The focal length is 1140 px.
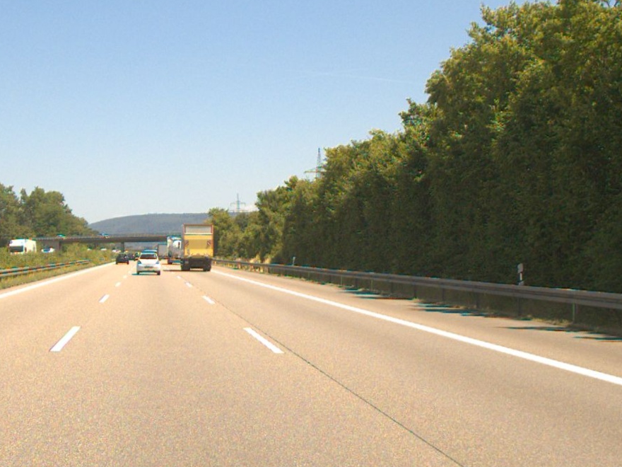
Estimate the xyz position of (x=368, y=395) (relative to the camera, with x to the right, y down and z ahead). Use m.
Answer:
(0.62, 1.68, 12.64)

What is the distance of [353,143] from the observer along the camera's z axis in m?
74.1

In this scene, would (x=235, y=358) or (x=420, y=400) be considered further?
(x=235, y=358)

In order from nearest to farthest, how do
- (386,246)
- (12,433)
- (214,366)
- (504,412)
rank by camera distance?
(12,433) < (504,412) < (214,366) < (386,246)

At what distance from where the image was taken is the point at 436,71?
1967 inches

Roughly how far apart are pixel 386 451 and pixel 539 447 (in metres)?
1.33

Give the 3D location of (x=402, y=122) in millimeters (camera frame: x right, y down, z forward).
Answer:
(4723, -5542, 60633)

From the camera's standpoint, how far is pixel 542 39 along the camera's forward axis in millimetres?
36067

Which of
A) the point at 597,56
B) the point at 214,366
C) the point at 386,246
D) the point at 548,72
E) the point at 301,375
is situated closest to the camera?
the point at 301,375

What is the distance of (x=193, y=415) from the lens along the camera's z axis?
35.5 feet

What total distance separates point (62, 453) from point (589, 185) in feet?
86.4

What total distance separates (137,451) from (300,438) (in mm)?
1556

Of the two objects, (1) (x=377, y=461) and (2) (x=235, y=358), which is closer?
(1) (x=377, y=461)

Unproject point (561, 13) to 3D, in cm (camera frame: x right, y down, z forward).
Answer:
(698, -591, 3321)

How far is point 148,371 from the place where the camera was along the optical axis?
14755 mm

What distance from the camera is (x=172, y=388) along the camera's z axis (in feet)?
42.0

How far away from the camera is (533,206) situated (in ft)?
126

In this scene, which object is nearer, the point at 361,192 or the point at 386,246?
the point at 386,246

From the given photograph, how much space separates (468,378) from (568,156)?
20319 millimetres

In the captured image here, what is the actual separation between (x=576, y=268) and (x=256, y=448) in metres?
26.5

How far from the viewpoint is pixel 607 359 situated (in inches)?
701

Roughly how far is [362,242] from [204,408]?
56517mm

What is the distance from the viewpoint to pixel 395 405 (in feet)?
38.9
